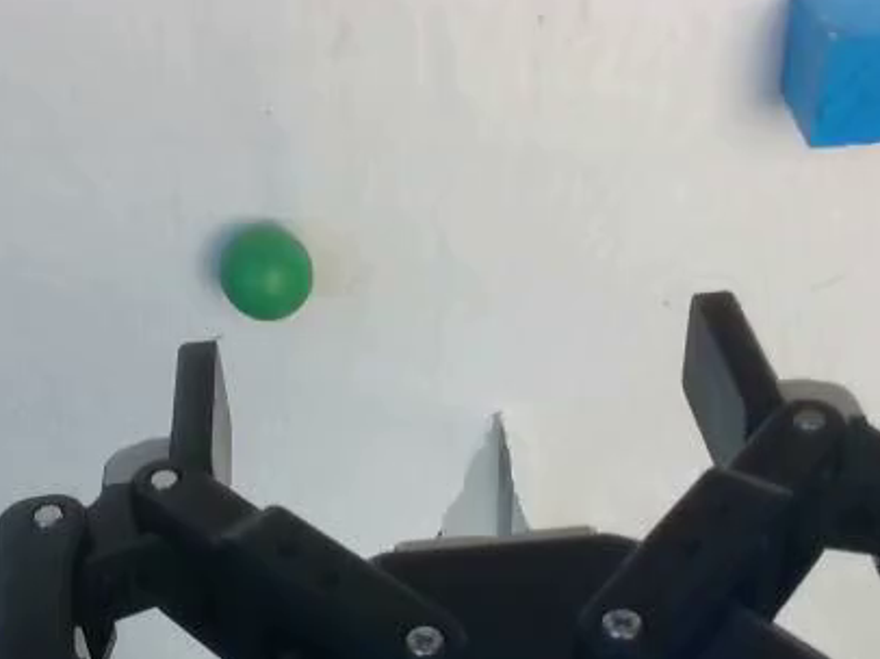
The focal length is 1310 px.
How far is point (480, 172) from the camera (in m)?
0.596
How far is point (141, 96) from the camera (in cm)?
57.3
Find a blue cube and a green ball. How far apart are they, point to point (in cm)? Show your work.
Blue cube: pixel (870, 44), depth ~ 49.7 cm
Green ball: pixel (263, 267), depth ~ 59.2 cm
Offset across the image ~ 23.8 cm
Depth offset = 59.2 - 49.7 = 9.5 cm
Total distance = sqrt(offset across the image**2 + depth offset**2) = sqrt(23.8**2 + 9.5**2) = 25.6 cm
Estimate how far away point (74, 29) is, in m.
0.551
